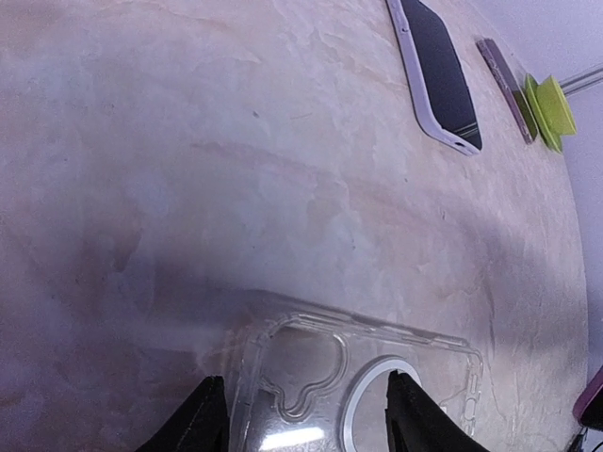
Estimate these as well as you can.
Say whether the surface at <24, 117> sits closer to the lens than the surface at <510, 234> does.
Yep.

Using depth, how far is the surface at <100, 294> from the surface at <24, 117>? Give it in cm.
Approximately 6.4 cm.

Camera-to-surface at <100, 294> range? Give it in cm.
Approximately 8.4 cm.

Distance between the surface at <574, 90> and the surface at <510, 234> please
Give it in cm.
Approximately 66.2 cm.

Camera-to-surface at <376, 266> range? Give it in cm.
Approximately 14.8 cm.

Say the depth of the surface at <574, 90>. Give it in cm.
Approximately 56.6 cm.

